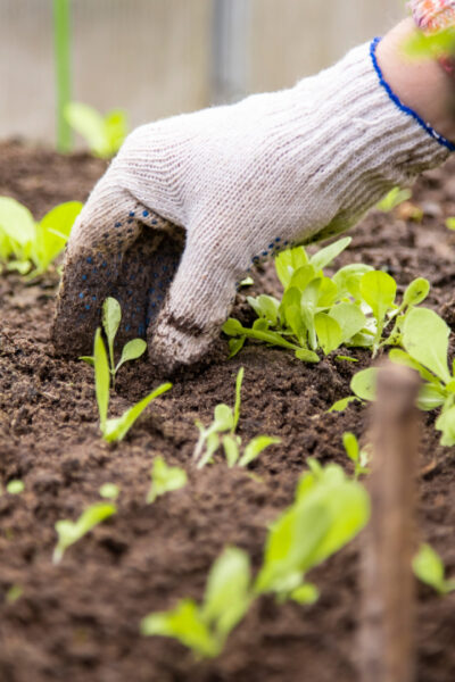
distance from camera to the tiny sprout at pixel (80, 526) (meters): 0.436
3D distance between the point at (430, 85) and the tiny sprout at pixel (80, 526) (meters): 0.269
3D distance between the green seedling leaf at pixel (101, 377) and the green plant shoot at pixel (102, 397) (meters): 0.009
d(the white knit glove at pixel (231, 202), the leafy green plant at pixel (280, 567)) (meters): 0.225
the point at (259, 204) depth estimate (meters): 0.576
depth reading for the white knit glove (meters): 0.577
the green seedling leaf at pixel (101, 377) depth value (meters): 0.511
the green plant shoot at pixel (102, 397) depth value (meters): 0.512
